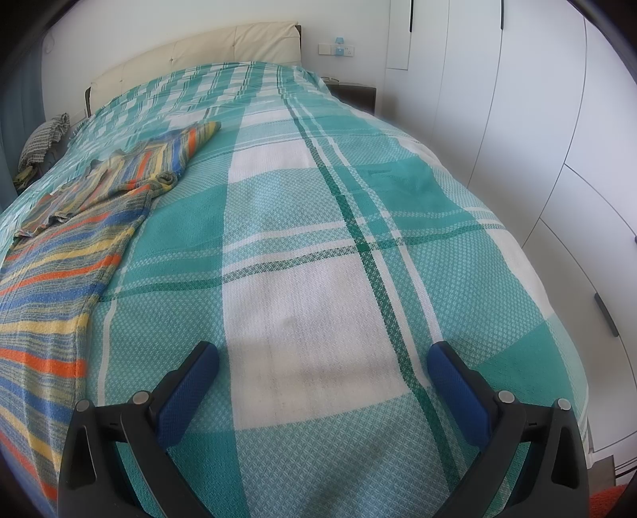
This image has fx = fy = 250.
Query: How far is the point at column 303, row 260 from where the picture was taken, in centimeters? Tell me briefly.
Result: The point at column 303, row 260 appears at a camera distance of 12.2 centimeters.
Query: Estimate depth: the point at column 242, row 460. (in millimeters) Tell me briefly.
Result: The estimated depth of the point at column 242, row 460 from the camera is 64 millimeters.
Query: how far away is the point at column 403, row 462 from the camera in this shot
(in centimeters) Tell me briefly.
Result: The depth of the point at column 403, row 462 is 6.2 centimeters.
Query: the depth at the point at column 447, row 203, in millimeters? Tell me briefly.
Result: The distance between the lens and the point at column 447, row 203 is 164 millimeters.
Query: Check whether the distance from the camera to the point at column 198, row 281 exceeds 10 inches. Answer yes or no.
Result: No.
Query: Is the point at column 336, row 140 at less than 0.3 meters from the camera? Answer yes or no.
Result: Yes.
